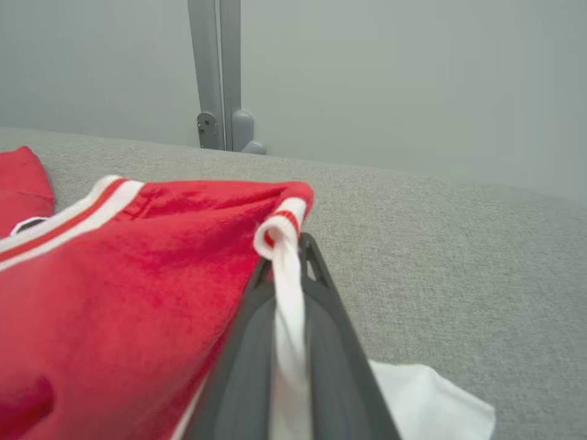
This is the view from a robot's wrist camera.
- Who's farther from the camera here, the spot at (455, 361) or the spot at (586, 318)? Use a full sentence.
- Out of the spot at (455, 361) and the spot at (586, 318), the one further from the camera is the spot at (586, 318).
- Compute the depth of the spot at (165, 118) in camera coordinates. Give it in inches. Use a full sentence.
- The spot at (165, 118) has a depth from the camera of 20.0 inches.
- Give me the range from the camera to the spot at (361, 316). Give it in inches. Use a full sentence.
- The distance between the lens and the spot at (361, 316) is 6.1 inches.
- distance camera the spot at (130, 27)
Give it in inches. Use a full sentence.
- Seen from the camera, the spot at (130, 27) lies at a depth of 15.7 inches.
